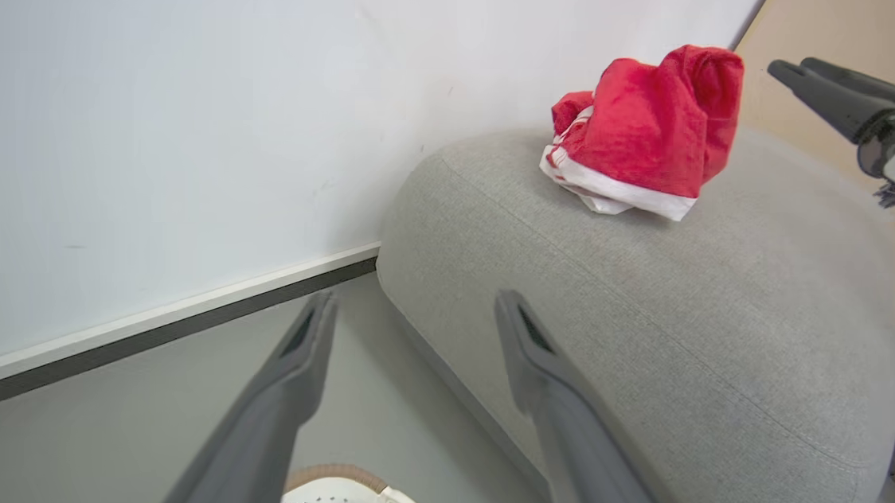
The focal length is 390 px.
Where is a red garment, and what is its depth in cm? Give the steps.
Pixel: (655, 133)
Endpoints: (559, 101), (733, 138)
Size in pixels = √((733 − 559)² + (138 − 101)²) = 178 px
Real size ≈ 17.5 cm
Distance from the camera = focal length × real size / size in pixels = 390 × 17.5 / 178 = 38.3 cm
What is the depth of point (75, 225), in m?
0.404
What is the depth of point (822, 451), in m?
0.275
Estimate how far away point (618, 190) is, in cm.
38.3
